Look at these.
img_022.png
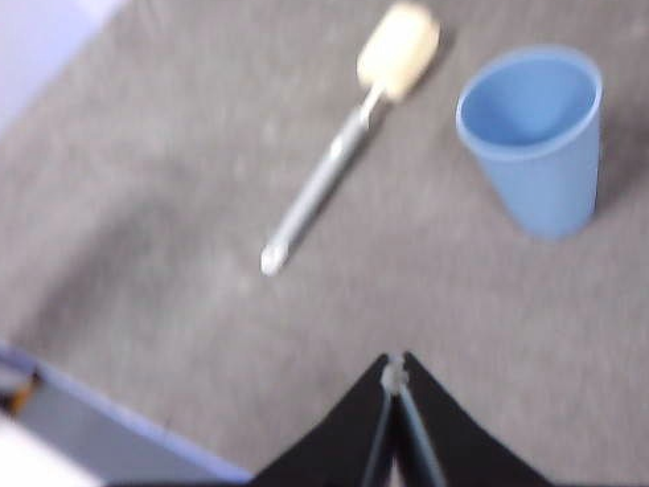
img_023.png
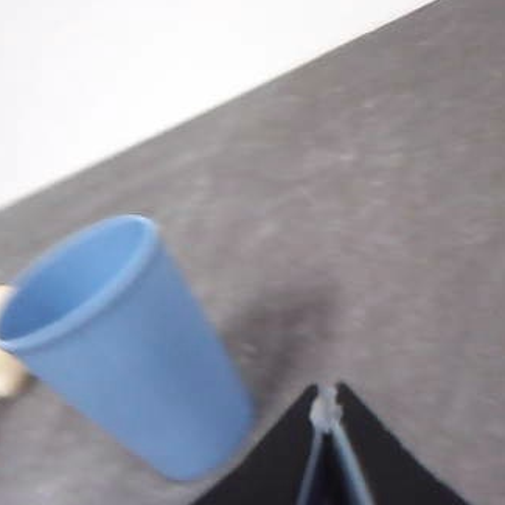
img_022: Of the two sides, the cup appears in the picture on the right.
